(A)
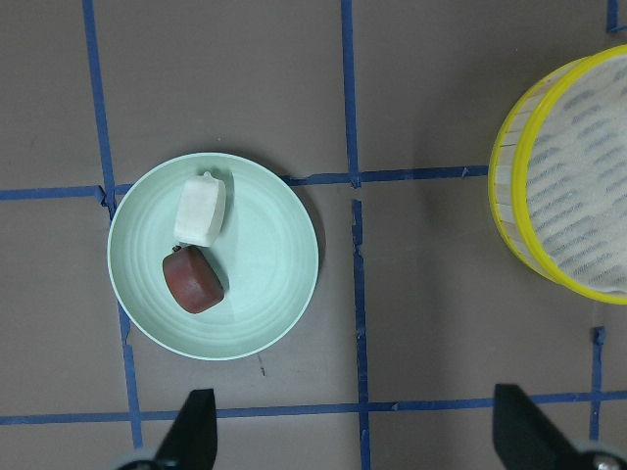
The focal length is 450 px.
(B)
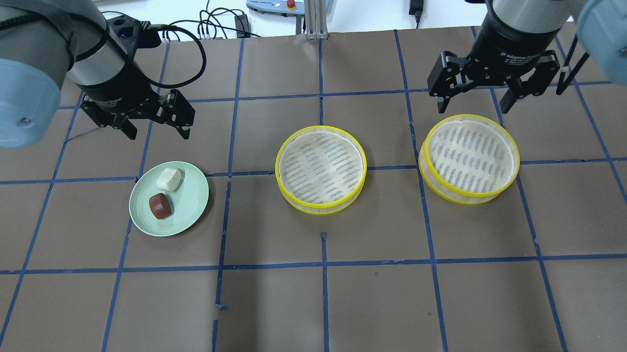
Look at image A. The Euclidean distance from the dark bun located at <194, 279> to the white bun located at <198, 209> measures 6 centimetres.
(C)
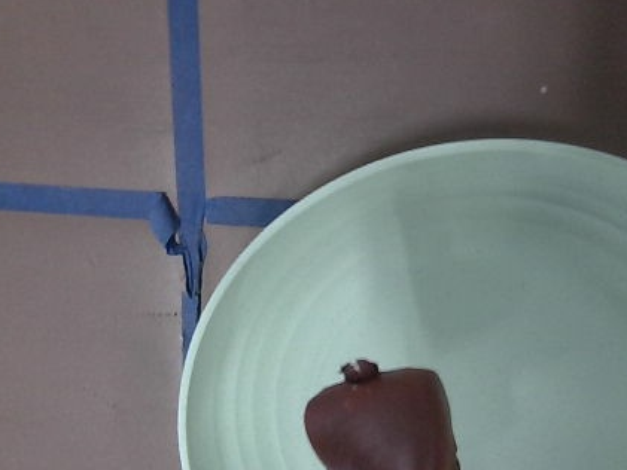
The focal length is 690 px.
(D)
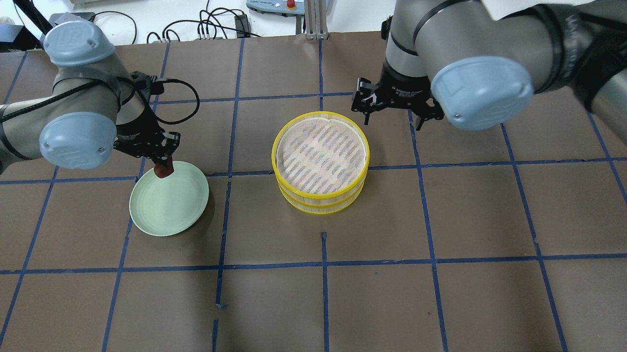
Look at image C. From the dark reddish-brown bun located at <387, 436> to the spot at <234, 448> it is 13 centimetres.
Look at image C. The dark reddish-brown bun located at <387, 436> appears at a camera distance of 15 centimetres.
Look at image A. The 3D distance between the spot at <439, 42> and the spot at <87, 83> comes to 34 centimetres.
